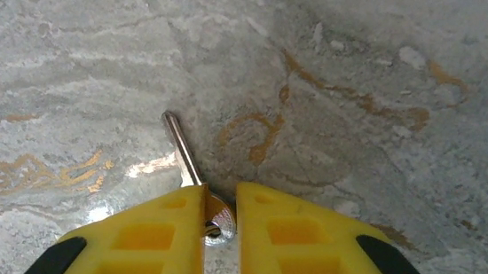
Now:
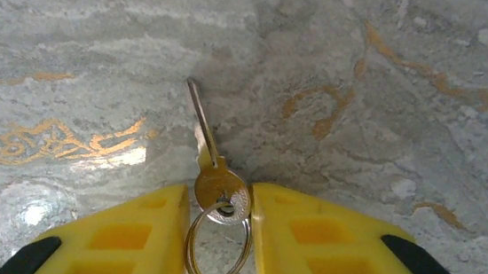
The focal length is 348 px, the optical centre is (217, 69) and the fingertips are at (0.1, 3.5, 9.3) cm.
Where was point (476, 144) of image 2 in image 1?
[415, 163]
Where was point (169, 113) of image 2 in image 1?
[120, 145]
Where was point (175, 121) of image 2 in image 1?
[126, 152]
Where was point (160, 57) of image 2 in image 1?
[104, 96]
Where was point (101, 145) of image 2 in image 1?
[69, 176]
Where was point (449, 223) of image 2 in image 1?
[400, 244]
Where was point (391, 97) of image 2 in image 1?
[320, 121]
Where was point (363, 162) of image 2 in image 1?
[303, 186]
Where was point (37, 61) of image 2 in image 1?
[8, 105]
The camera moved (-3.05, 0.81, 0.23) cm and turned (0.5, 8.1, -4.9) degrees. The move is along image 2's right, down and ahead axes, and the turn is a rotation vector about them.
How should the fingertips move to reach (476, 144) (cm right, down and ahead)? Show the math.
Match in image 1: (415, 163)
Lens distortion: small
Without the rotation = (415, 163) rotated by (-0.5, -8.1, 4.9) degrees = (347, 174)
Shift in x = 347 - 476 = -129 px
Pixels from centre = 347 - 217 = 130 px
Depth = (focal length * move right - pixels from centre * move ahead) / shift = (348 * (-3.05) - 130 * 0.23) / (-129) = (-1061.4 - 29.9) / (-129) = -1091.3 / (-129) = 8.5 cm
Right of the camera = (x - centre x) * depth / focal length = (476 - 217) * 8.5 / 348 = 6.3 cm
Down from the camera = (y - centre y) * depth / focal length = (144 - 69) * 8.5 / 348 = 1.8 cm
Offset = (right, down, depth) - fingertips = (6.3, 1.8, 8.5) - (0.1, 3.5, 9.3) = (6.2, -1.7, -0.8) cm
If I closed now, would that point be between the fingertips? no
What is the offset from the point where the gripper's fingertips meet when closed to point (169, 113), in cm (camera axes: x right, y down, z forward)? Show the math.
Match in image 1: (120, 145)
Lens distortion: small
Without the rotation = (120, 145) rotated by (-0.5, -8.1, 4.9) degrees = (57, 141)
Shift in x = 57 - 169 = -112 px
Pixels from centre = 57 - 217 = -160 px
Depth = (focal length * move right - pixels from centre * move ahead) / shift = (348 * (-3.05) - (-160) * 0.23) / (-112) = (-1061.4 - (-36.8)) / (-112) = -1024.6 / (-112) = 9.1 cm
Right of the camera = (x - centre x) * depth / focal length = (169 - 217) * 9.1 / 348 = -1.3 cm
Down from the camera = (y - centre y) * depth / focal length = (113 - 69) * 9.1 / 348 = 1.2 cm
Offset = (right, down, depth) - fingertips = (-1.3, 1.2, 9.1) - (0.1, 3.5, 9.3) = (-1.4, -2.3, -0.2) cm
If I closed now, would that point be between the fingertips? no
